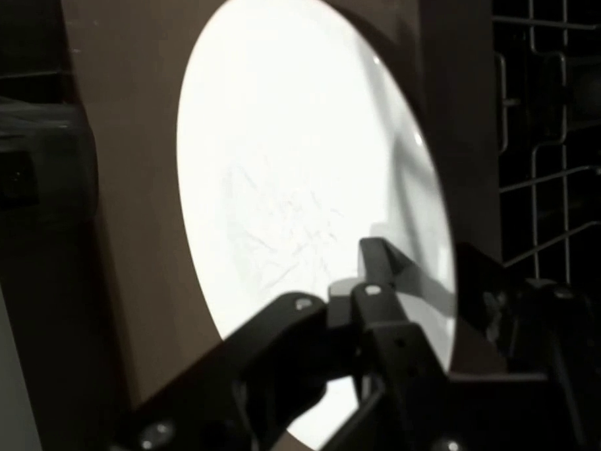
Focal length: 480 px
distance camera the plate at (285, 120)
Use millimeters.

Somewhere near 201mm.

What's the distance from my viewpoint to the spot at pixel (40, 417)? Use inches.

It's roughly 27.4in from the lens.

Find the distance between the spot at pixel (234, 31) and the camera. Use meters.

I'd say 0.210m.

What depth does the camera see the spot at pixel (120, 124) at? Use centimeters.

Its depth is about 43.3cm.

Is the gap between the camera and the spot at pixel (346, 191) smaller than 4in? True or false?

False.

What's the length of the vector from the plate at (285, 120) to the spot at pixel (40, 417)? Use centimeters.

The distance is about 68.2cm.

